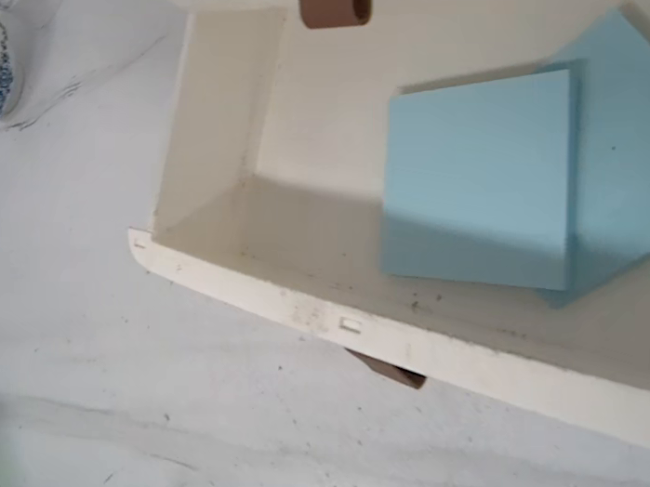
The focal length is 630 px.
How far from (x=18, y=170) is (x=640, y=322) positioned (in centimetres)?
48.3

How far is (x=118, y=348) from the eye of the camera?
421 millimetres

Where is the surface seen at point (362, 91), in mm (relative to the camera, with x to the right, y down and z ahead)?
(16, -73, 320)

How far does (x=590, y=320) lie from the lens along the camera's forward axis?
0.870 ft

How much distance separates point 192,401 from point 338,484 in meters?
0.10

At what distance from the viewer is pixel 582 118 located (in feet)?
0.86

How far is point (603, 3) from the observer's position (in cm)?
26.6

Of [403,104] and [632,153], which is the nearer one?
[632,153]

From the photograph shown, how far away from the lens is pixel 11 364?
49.3 centimetres

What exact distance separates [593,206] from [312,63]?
15.2 centimetres

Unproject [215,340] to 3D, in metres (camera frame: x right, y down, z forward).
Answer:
(-0.069, 0.053, 0.372)

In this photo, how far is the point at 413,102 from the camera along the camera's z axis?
0.979 ft

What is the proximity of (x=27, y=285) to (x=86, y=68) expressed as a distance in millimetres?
180

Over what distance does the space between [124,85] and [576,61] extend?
31.6 centimetres

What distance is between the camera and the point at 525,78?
0.889 ft

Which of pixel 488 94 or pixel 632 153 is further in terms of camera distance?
pixel 488 94

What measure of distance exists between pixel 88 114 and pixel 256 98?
204mm

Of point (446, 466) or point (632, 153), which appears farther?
point (446, 466)

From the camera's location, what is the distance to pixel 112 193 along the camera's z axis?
0.45m

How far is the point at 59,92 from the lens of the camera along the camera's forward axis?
0.50 m

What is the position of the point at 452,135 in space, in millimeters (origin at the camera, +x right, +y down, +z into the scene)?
(52, -45, 286)
